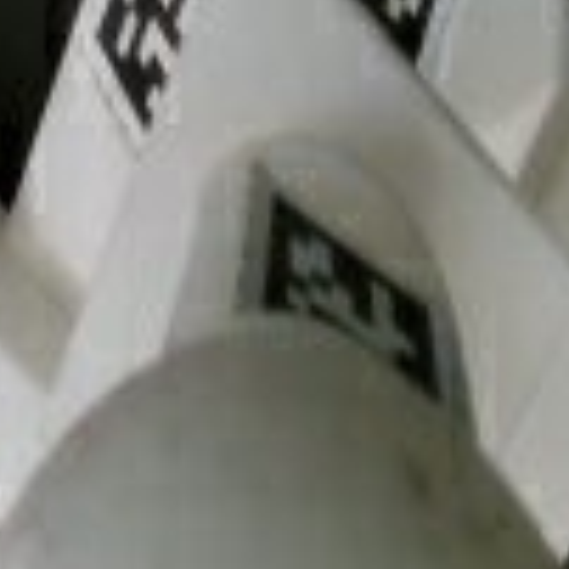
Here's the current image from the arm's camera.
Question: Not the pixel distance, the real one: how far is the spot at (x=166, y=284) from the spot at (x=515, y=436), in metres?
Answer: Around 0.078m.

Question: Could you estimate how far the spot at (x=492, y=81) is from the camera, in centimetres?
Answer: 16.8cm.

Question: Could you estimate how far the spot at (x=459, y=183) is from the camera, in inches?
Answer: 4.9in, roughly.

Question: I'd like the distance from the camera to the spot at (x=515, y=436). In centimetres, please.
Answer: Maybe 17.3cm.

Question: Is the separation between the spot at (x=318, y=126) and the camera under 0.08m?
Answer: No

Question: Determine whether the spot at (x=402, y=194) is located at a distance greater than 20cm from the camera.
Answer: No

